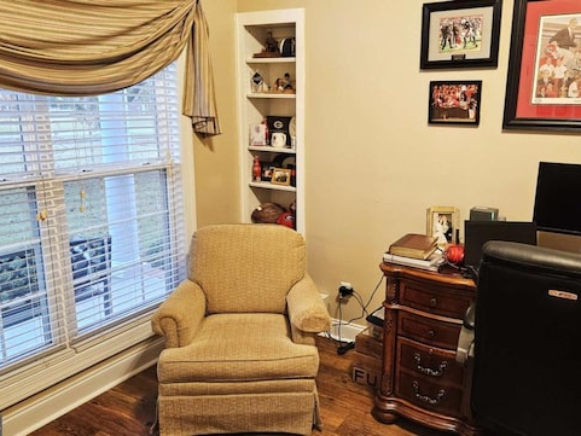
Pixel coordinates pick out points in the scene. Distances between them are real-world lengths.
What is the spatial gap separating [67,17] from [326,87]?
137 cm

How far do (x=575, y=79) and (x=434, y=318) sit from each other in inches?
48.8

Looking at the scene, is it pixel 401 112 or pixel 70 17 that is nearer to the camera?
pixel 70 17

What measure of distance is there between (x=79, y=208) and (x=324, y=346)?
5.32 ft

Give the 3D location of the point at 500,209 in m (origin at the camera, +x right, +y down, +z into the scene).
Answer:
(1.06, -0.04, 2.44)

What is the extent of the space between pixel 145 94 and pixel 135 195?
528 millimetres

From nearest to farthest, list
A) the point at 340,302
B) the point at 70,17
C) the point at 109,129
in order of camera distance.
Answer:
the point at 70,17, the point at 109,129, the point at 340,302

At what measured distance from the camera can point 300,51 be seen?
2.94 meters

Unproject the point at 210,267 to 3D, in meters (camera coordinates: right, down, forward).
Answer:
(-0.41, 0.25, 2.58)

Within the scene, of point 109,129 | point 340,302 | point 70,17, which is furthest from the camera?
point 340,302

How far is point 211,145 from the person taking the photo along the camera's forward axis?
3.05m

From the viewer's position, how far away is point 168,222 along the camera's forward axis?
2.91m

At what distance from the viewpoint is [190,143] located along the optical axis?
289 cm

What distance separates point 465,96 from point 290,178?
121 centimetres

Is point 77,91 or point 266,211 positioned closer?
point 77,91

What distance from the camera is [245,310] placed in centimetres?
257

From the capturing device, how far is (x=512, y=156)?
2362mm

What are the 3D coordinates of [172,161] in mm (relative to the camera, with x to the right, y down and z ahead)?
(-662, -319, 2848)

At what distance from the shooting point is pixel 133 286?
2.78m

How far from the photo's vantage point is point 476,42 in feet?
7.71

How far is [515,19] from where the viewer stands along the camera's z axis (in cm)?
223

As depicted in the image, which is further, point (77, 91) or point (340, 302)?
point (340, 302)

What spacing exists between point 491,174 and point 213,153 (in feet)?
5.30
